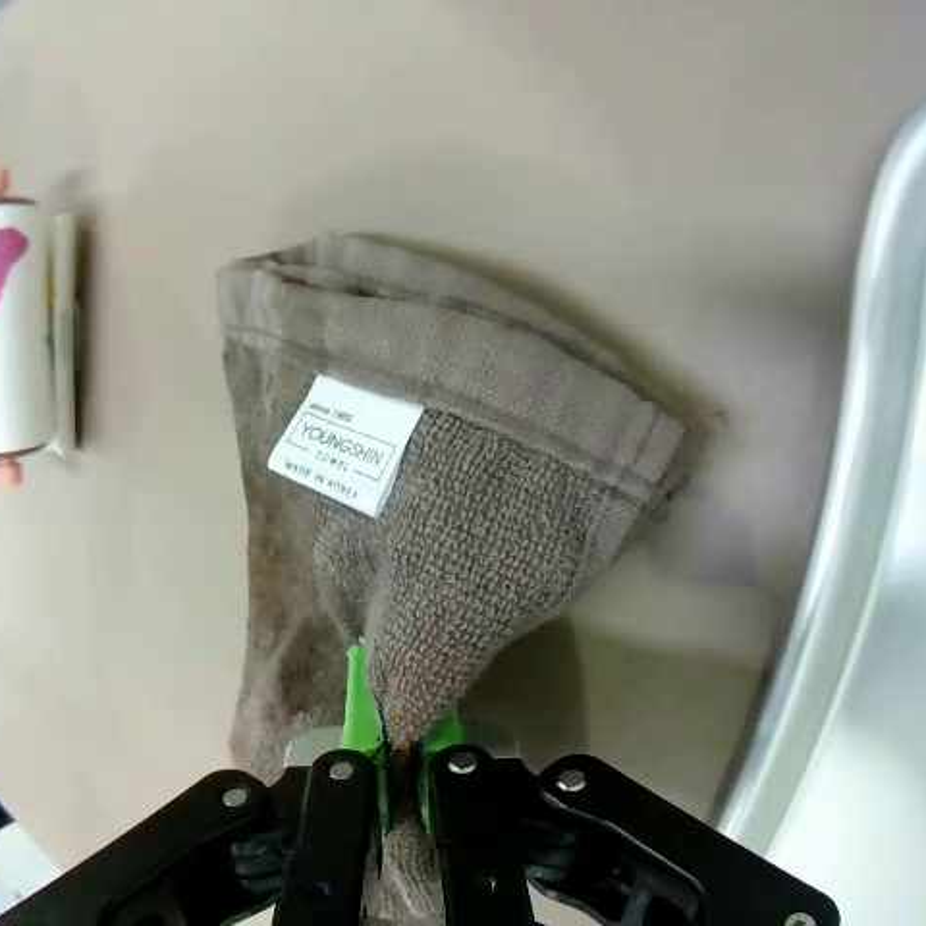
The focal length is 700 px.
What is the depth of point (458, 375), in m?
0.139
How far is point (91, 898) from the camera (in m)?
0.072
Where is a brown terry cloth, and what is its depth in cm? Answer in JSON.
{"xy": [539, 454], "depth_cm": 12.9}
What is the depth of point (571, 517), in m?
0.125
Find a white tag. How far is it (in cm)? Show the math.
Location: (342, 444)
Edges: (322, 492), (366, 389)
Apparent size = sqrt((366 - 322)**2 + (492 - 389)**2) = 112 px
Real size ~ 2.4 cm
Depth = focal length * real size / apparent size = 700 * 2.4 / 112 = 15.0 cm
